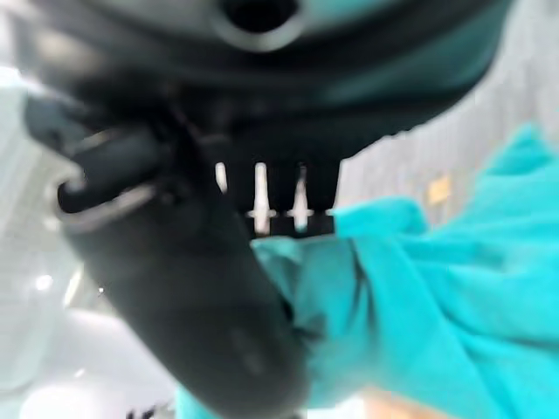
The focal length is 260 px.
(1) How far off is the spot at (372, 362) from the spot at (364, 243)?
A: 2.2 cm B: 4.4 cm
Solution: B
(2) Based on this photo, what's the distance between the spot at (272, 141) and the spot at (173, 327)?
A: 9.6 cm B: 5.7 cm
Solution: B
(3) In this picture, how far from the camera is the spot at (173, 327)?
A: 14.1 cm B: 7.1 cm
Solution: B
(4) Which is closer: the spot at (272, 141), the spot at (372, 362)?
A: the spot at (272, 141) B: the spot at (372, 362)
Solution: A
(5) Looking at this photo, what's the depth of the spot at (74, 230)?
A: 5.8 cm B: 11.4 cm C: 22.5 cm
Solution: A
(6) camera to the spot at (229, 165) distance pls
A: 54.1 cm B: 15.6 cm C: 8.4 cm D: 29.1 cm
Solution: C
